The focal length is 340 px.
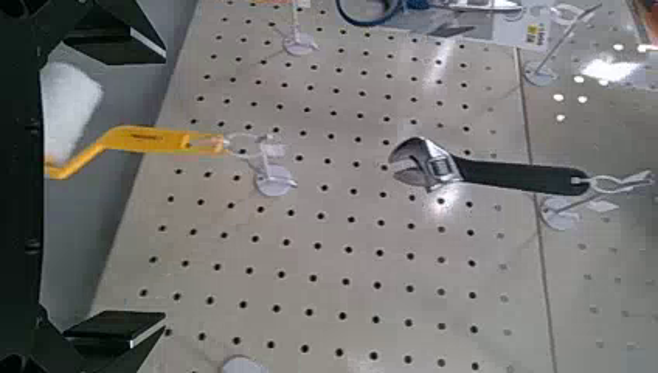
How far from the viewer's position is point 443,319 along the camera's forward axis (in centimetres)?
29.3

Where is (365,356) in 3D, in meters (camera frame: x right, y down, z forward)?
(0.029, 0.141, 0.280)

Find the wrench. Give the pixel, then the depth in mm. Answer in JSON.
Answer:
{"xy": [489, 168], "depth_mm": 248}

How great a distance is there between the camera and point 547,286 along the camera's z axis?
1.009ft

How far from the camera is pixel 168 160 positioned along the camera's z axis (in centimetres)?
33.4

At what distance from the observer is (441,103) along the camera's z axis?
37.3 cm

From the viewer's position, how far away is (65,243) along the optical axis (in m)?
0.330

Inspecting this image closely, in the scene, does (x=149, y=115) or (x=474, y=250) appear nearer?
(x=474, y=250)

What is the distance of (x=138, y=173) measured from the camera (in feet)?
1.077

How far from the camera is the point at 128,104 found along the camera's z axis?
1.275 ft

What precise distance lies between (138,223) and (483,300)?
323 mm

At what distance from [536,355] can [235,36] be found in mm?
448

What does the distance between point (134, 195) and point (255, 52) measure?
0.670 feet

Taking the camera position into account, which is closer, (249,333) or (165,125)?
(249,333)

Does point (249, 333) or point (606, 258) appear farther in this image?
point (606, 258)

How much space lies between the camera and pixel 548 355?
28.7cm

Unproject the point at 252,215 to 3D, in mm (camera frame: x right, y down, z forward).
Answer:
(-74, 25, 318)

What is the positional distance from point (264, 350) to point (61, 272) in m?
0.215
